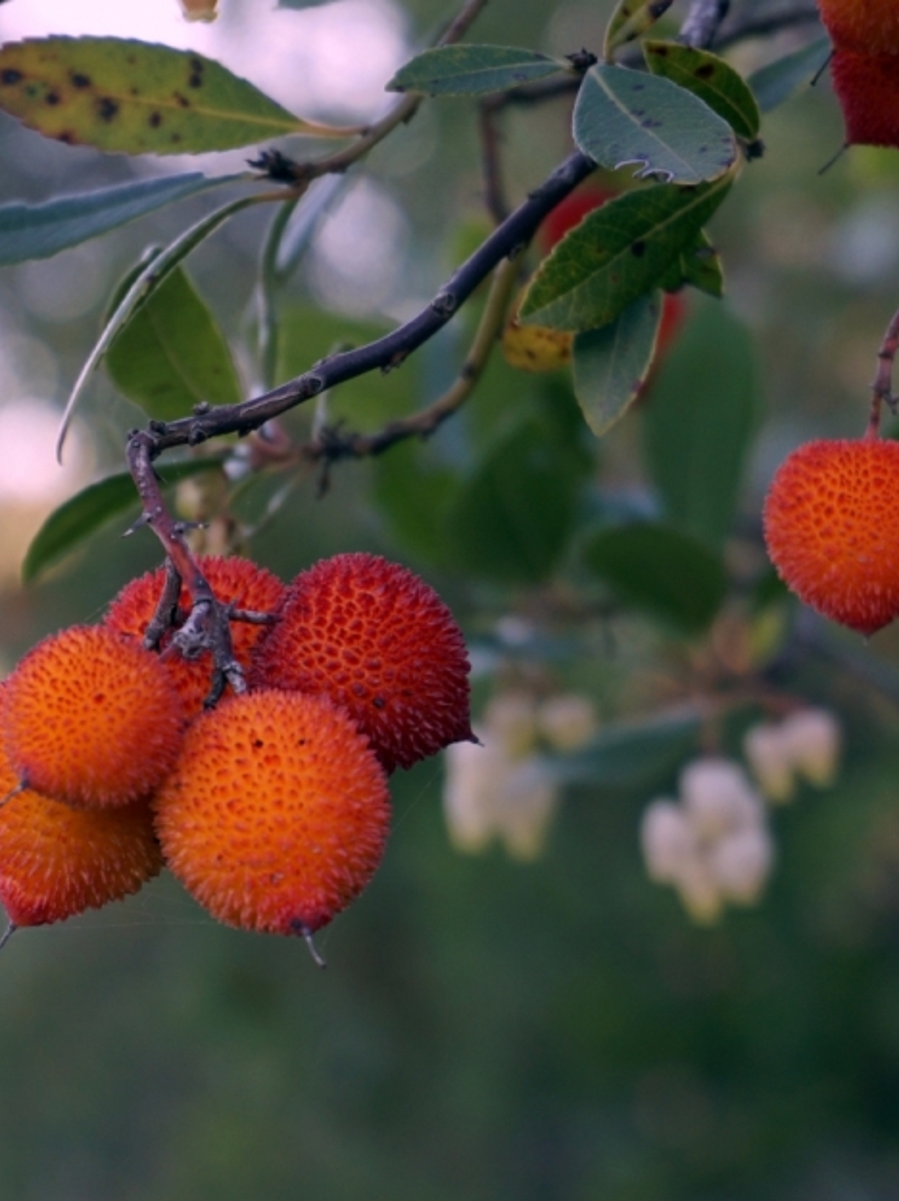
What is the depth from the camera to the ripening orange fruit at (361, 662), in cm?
38.7
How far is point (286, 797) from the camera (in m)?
0.372
